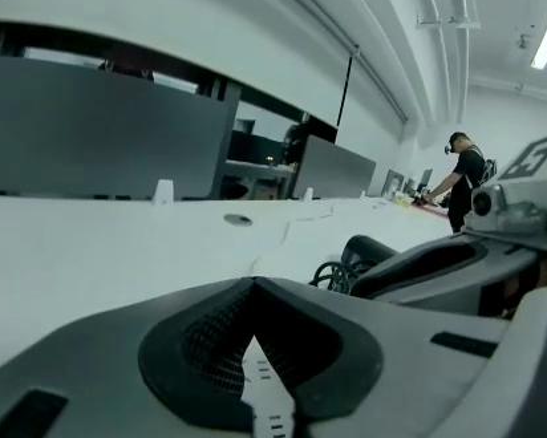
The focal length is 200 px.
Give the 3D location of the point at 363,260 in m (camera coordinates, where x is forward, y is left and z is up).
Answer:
(0.320, -0.145, -0.070)

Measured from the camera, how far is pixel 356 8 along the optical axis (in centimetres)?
68.5

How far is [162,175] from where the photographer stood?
377 millimetres

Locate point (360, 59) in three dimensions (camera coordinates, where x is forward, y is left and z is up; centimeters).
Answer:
(112.1, -66.6, 111.8)

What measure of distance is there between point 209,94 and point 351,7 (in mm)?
928

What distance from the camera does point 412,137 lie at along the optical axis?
2328 mm

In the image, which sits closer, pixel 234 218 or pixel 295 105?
pixel 234 218

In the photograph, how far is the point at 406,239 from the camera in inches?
25.83

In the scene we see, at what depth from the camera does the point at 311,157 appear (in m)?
0.703

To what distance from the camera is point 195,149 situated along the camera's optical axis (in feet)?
1.318

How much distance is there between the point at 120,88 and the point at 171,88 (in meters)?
0.101

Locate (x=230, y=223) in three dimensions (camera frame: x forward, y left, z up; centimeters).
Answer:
(42.5, 9.2, -1.1)

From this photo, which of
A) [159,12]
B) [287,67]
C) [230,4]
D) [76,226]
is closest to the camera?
[76,226]

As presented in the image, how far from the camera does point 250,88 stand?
0.736 meters

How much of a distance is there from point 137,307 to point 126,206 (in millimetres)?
367

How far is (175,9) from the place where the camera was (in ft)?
1.289

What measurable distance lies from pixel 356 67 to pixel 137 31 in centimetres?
142.5

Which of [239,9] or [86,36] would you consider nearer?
[86,36]

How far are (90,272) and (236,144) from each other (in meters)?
0.783

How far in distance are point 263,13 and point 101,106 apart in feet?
2.675

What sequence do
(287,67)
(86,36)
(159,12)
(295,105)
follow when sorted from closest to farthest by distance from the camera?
(86,36) → (159,12) → (287,67) → (295,105)

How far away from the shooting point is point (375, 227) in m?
0.701

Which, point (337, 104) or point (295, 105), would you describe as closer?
point (295, 105)
